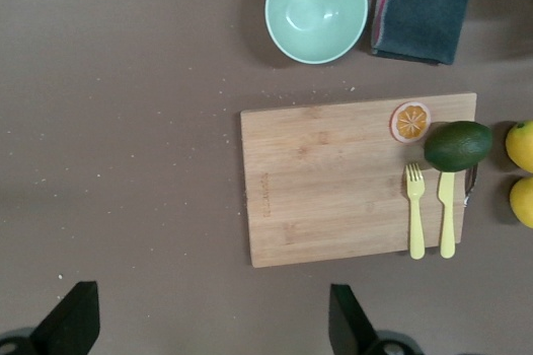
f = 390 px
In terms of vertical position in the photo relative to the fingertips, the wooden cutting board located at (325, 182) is further up.
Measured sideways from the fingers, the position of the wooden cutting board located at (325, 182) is 13 centimeters right.
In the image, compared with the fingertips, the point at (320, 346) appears lower.
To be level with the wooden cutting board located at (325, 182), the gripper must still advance 39 centimeters.
